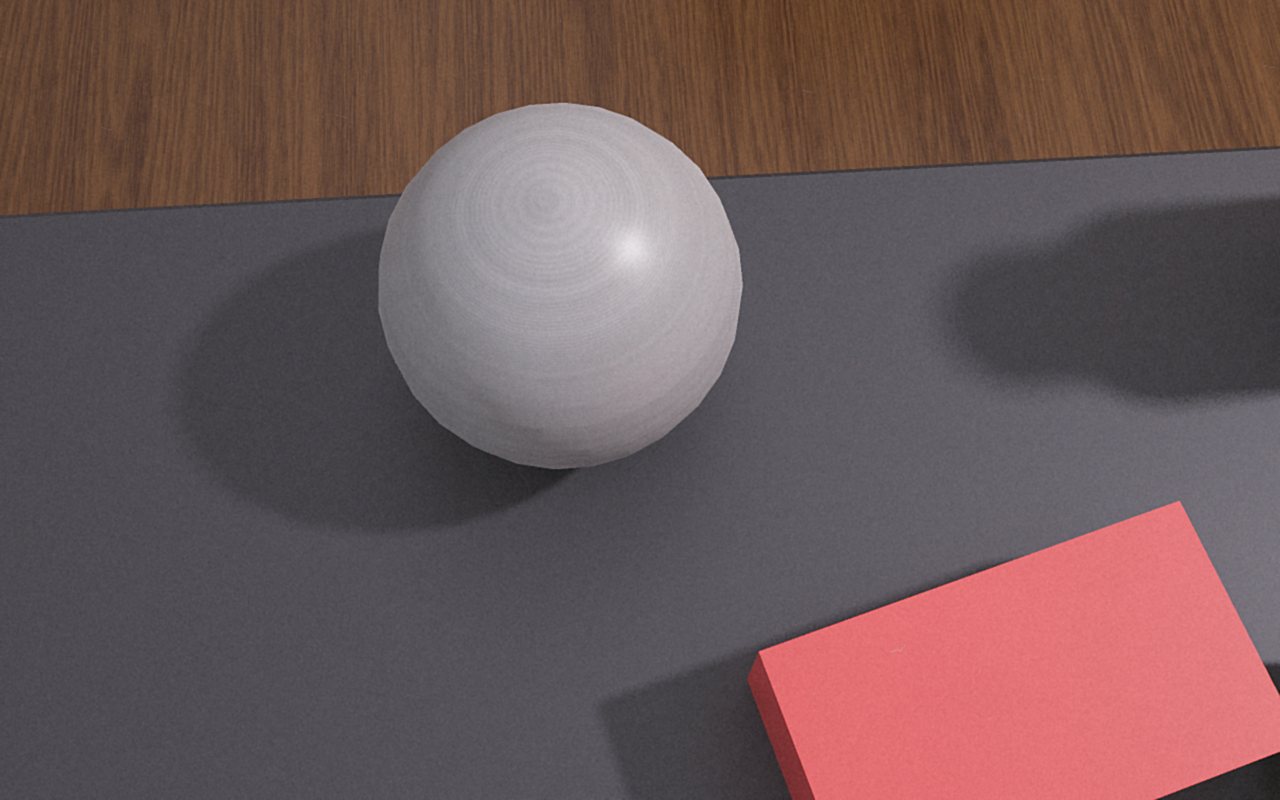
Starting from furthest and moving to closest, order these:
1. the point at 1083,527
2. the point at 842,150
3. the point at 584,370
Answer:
the point at 842,150, the point at 1083,527, the point at 584,370

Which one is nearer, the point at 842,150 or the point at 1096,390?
the point at 1096,390

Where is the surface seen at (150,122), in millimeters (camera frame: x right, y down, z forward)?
(-466, -264, 1280)

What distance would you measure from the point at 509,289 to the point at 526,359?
0.46 inches

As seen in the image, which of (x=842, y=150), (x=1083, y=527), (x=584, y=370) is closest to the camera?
(x=584, y=370)

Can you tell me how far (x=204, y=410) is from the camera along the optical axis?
10.89 inches

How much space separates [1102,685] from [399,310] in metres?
0.135

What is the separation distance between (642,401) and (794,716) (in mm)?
59

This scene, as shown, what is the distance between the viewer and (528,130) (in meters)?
0.227

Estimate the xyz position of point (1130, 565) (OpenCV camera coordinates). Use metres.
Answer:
(0.085, 0.029, 0.233)

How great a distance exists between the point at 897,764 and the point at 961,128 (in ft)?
3.699

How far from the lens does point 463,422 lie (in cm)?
23.3

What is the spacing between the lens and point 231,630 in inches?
10.26

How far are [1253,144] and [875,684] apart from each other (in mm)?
1203

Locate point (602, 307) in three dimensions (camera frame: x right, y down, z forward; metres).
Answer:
(-0.006, -0.015, 0.217)

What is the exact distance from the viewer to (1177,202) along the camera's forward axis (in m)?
0.292

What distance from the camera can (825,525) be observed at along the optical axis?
0.267m

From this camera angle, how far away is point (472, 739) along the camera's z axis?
9.97 inches

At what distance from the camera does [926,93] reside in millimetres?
1286

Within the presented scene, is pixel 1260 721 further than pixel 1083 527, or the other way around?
pixel 1083 527

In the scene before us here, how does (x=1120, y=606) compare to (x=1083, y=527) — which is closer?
(x=1120, y=606)

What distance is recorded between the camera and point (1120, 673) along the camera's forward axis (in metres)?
0.227

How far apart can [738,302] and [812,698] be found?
2.77 inches
